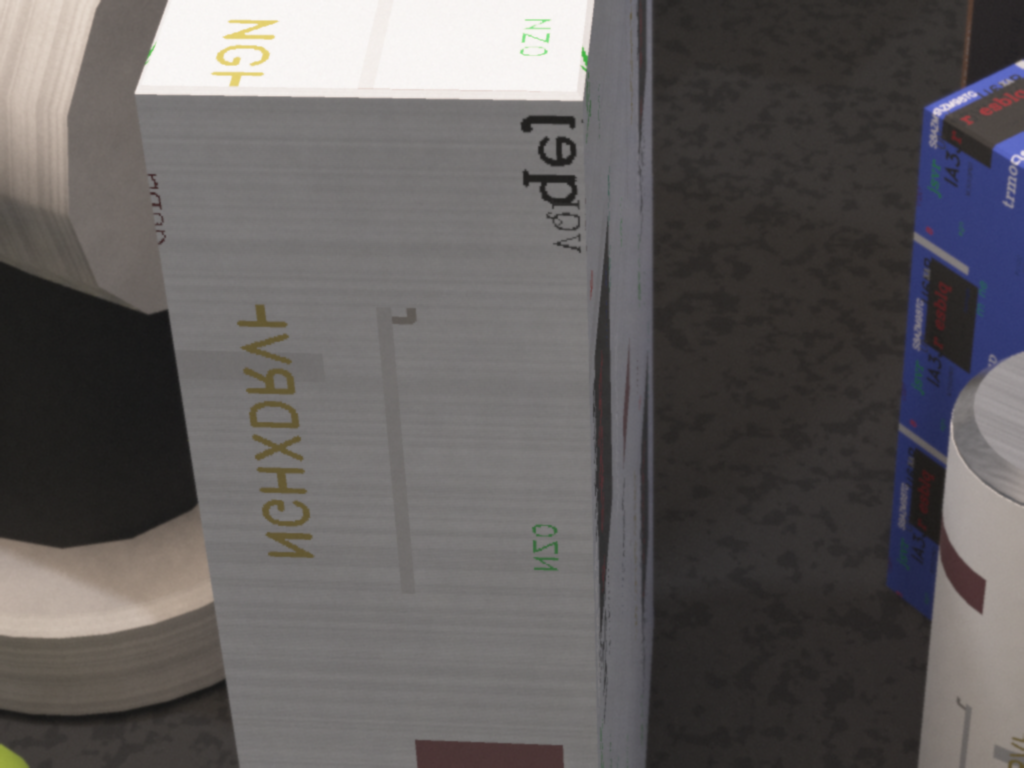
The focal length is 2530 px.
In terms of depth, which comes first from the camera: the spot at pixel <909, 407> or the spot at pixel <415, 562>? the spot at pixel <415, 562>
Estimate the camera's range to the spot at pixel <44, 74>. 51.8 cm
How far into the scene is the spot at pixel <850, 721>, counting from the camera? 62.3 cm
Depth check: is the spot at pixel <179, 221> in front of the spot at pixel <25, 257> from the camera's point of view? Write 1 for yes and 0 for no. 1
Estimate the distance from the camera to the spot at pixel <749, 141>. 81.9 cm
Distance from the spot at pixel <25, 257> to the spot at pixel <44, 74>? 4.9 cm
